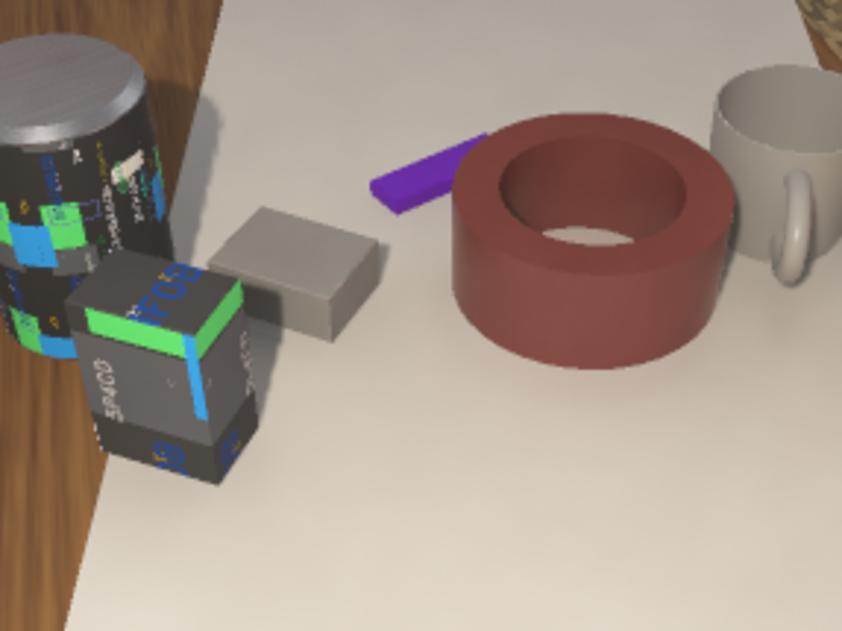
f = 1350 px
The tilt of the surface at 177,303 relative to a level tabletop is 0°.
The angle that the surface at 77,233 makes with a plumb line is 0°.
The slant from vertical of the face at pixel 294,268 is 89°.
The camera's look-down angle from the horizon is 40°.
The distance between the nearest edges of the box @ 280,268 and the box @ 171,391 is 5.5 cm.
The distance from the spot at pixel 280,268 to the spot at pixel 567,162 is 13.5 cm.
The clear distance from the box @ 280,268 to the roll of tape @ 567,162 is 3.1 cm.
